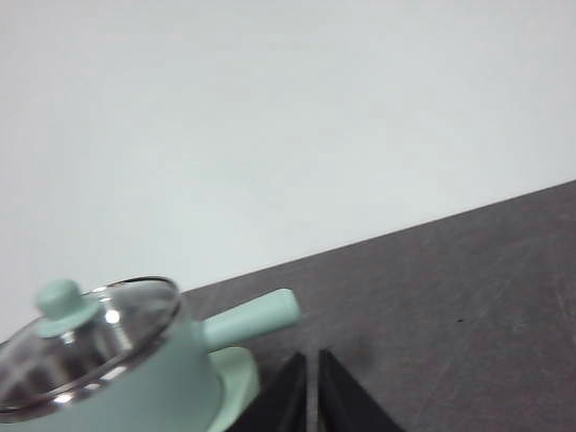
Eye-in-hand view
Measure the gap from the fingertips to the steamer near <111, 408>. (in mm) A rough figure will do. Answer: 237
